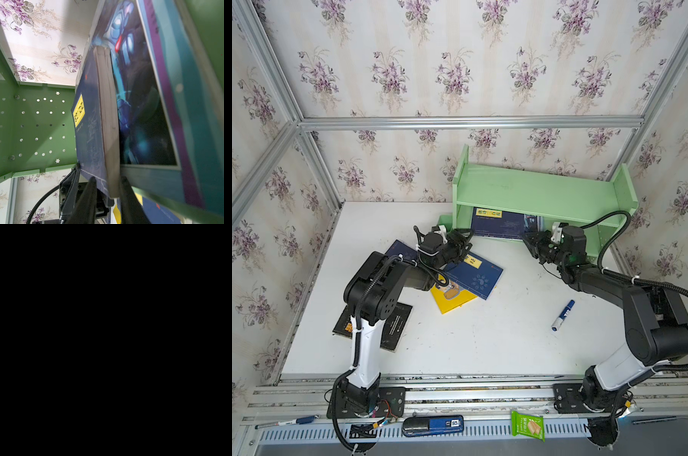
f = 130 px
<question>In gripper coordinates, how is the magazine @ (x=147, y=97) offset from the fingertips?
A) 1.0 in to the right / 2.4 in up / 0.4 in forward
B) 1.0 in to the left / 2.4 in down / 0.4 in forward
C) 1.0 in to the left / 2.4 in up / 0.4 in forward
D) 1.0 in to the right / 2.4 in down / 0.4 in forward</question>
<answer>A)</answer>
